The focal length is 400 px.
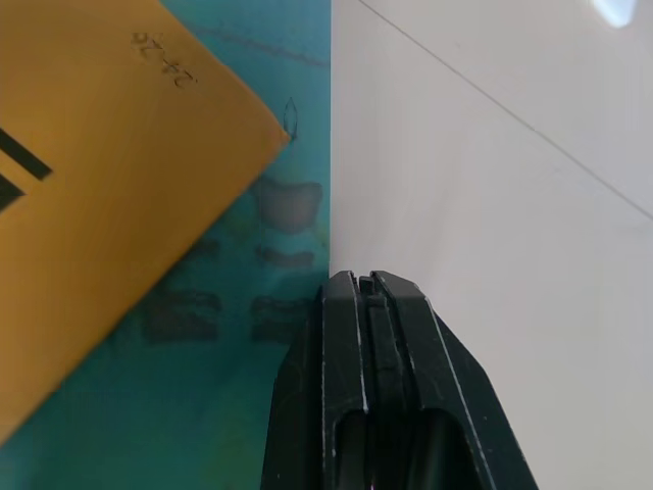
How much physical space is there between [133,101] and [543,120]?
0.228 m

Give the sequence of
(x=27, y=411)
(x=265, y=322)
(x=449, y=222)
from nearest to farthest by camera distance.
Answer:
(x=27, y=411) < (x=265, y=322) < (x=449, y=222)

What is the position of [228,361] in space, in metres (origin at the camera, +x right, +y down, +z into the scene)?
(-0.020, 0.026, 0.087)

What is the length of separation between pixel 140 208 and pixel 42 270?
2.1cm

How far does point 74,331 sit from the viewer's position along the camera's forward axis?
0.075 meters

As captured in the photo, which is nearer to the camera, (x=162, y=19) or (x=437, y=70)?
(x=162, y=19)

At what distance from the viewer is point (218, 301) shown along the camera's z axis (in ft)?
0.291

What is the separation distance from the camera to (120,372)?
0.079 m

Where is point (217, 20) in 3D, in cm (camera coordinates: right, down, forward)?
(-2.5, -5.7, 10.1)

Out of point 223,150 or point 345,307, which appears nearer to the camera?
point 345,307

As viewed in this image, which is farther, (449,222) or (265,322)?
(449,222)

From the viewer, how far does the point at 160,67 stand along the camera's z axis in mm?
90

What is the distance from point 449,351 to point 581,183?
8.77 inches

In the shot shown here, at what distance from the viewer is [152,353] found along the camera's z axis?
81 millimetres

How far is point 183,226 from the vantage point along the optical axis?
3.38 inches

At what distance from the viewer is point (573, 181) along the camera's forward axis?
23.0 cm

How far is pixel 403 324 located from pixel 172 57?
0.258 feet

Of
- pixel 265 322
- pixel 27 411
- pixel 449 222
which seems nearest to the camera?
pixel 27 411

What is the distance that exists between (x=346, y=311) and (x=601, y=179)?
0.820 ft

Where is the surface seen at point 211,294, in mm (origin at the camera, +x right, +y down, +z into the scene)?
(-23, 11, 88)

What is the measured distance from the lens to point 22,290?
0.072 metres

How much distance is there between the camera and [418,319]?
0.069m

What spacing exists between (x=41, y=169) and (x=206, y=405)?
58mm
